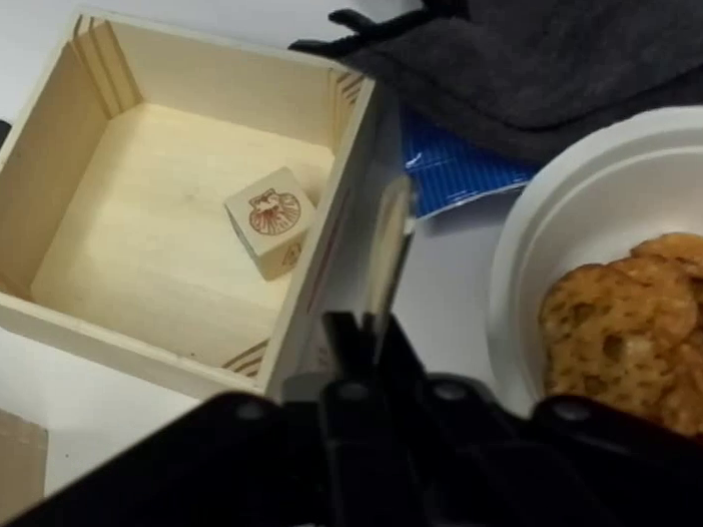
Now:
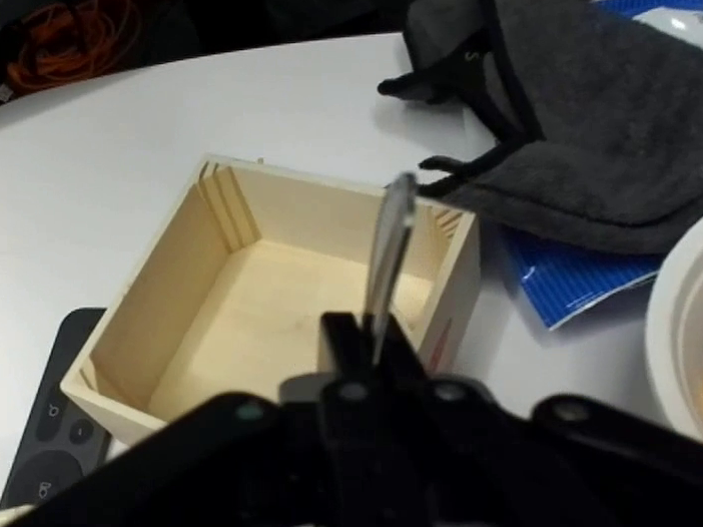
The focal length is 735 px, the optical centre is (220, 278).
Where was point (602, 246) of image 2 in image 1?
[484, 147]
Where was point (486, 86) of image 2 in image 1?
out of view
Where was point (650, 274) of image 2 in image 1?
[521, 183]
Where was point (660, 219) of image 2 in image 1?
[546, 128]
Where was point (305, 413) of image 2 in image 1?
on the gripper
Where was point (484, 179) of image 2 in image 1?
[385, 47]
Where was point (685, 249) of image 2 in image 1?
[558, 167]
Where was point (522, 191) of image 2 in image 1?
[419, 68]
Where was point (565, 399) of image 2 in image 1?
on the gripper
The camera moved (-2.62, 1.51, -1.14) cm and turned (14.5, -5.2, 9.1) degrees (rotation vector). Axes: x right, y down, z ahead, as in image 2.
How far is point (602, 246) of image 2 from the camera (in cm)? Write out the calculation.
Match in image 1: (484, 147)
Lens distortion: small
Corrected for the turn = (484, 147) rotated by (-14.5, 5.2, -9.1) degrees = (546, 286)
Disparity in x = 546 − 602 = -56 px
Pixels from centre = 546 − 220 = 326 px
Depth = (focal length × move right − pixels from centre × move ahead) ÷ disparity = (735 × (-2.62) − 326 × (-1.14)) ÷ (-56) = (-1925.7 − (-371.64)) ÷ (-56) = -1554.06 ÷ (-56) = 27.8 cm
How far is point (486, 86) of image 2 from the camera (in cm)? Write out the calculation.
Match in image 1: out of view, so can't triangulate
Estimated depth ≈ 33.0 cm
